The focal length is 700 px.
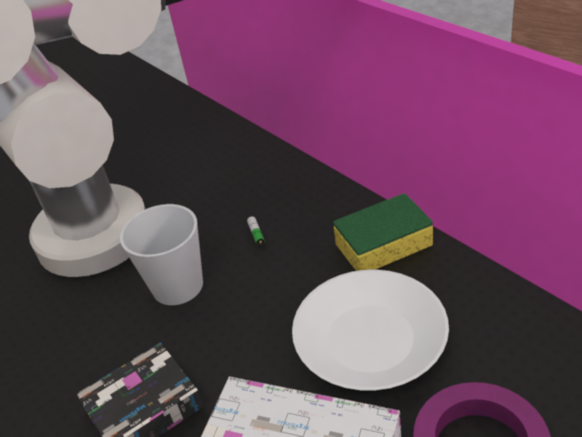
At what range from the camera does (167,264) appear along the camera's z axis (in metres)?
0.729

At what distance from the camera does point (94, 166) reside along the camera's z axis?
772mm

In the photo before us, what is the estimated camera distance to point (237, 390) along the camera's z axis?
1.983 feet

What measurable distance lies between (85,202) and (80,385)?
21.3 centimetres

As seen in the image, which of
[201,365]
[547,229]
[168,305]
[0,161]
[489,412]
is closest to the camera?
[489,412]

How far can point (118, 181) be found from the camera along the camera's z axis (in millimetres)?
978

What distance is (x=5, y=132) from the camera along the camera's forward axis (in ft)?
2.347

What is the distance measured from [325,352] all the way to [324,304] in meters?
0.058

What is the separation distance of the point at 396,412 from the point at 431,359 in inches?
3.99

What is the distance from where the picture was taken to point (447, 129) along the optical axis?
1.044 meters

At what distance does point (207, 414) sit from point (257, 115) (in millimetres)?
917

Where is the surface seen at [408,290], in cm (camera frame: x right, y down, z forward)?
(12.2, 7.5, 72.9)

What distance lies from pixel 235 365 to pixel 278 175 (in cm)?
31.3

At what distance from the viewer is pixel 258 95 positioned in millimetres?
1439

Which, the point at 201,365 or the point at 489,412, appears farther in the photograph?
the point at 201,365

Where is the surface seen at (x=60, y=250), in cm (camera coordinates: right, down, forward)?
(-27.1, 3.8, 82.5)

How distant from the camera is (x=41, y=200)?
810mm

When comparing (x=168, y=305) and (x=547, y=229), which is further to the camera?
(x=547, y=229)

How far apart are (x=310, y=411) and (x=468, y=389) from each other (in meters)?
0.148

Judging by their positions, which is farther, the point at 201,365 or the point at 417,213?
the point at 417,213

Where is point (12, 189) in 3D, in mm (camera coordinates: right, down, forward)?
(-397, -41, 998)

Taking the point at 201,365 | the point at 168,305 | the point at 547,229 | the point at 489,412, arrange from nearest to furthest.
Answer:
the point at 489,412
the point at 201,365
the point at 168,305
the point at 547,229

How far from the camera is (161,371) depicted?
2.222 feet
